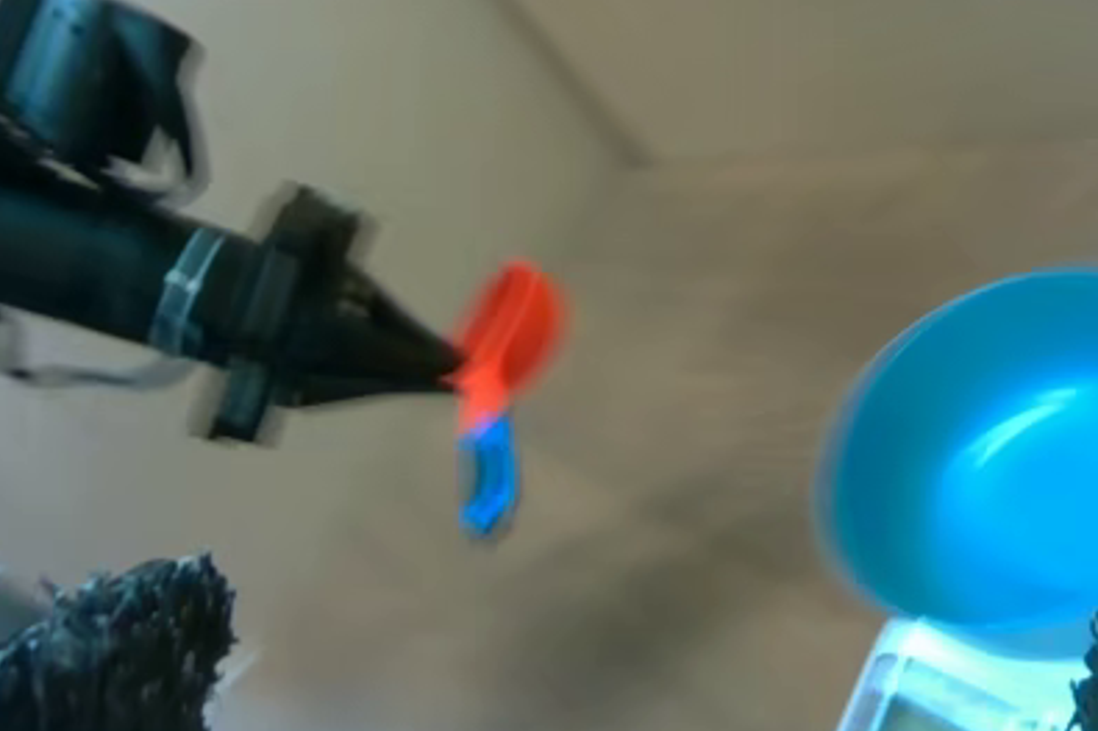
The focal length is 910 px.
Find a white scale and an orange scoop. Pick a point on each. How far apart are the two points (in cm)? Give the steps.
White scale: at (957, 715), depth ≈ 37.5 cm
Orange scoop: at (512, 329), depth ≈ 39.8 cm
Gap in the image plane ≈ 24.8 cm
Depth gap = 39.8 - 37.5 = 2.3 cm
Distance = √(gap in the image plane² + depth gap²) = √(24.8² + 2.3²) = 24.9 cm
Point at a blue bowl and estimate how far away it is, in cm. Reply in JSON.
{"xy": [1043, 407], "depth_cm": 42.2}
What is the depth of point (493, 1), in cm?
99.7
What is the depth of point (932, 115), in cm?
71.1
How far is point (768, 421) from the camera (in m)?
0.624
